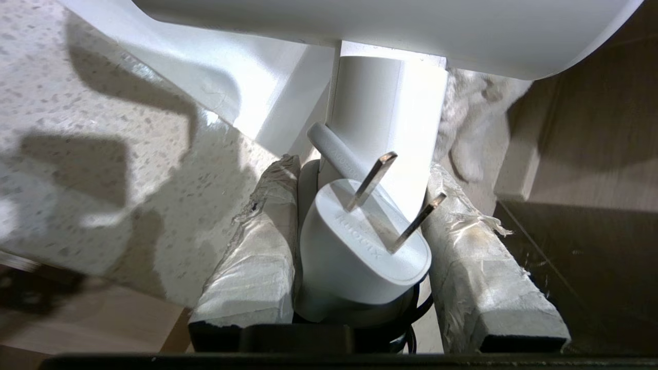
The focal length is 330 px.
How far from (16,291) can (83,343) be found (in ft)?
0.510

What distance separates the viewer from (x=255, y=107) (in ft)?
1.322

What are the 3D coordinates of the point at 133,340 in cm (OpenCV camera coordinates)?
(-41.5, 32.8, 69.0)

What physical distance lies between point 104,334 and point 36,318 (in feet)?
0.390

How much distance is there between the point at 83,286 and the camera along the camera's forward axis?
24.54 inches

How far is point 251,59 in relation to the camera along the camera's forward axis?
396 mm

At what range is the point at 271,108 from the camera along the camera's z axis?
411 mm

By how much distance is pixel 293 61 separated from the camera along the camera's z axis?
1.384 feet

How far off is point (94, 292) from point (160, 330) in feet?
0.543

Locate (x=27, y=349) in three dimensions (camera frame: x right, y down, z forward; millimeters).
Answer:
(-538, 292, 581)

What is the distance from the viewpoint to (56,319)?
0.600 m

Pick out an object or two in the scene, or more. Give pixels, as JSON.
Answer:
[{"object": "small white hair dryer", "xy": [385, 108]}]

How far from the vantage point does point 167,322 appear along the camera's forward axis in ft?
2.397

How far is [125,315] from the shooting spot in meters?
0.676
